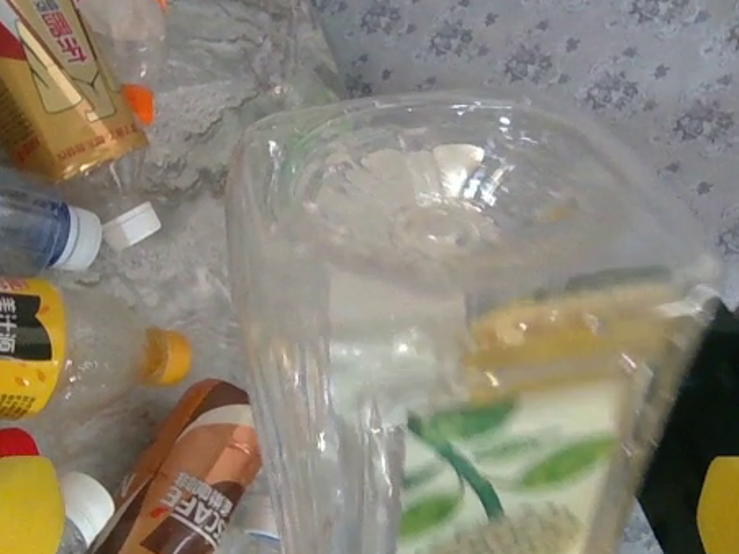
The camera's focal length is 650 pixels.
### How far is point column 130, row 523 from point column 161, row 359? (in m)
0.079

### If I'm looking through this camera, how far away is point column 679, row 422? (in m)
0.179

### What depth does the camera see point column 74, row 382 at? (in m)
0.286

### Measure how far point column 679, row 422 and point column 125, row 192 are from each other. (in m)
0.291

